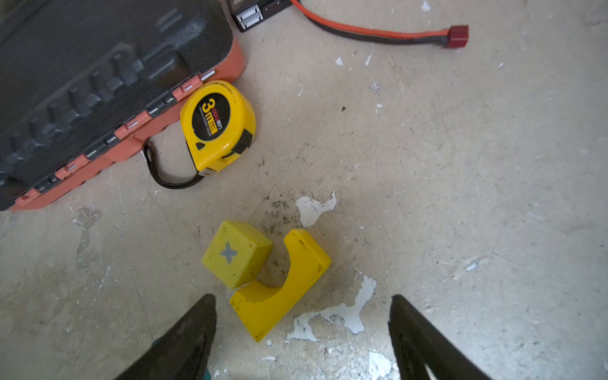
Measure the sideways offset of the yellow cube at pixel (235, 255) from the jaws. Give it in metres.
Left 0.040 metres.
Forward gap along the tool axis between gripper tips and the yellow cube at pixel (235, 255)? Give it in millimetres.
39 millimetres.
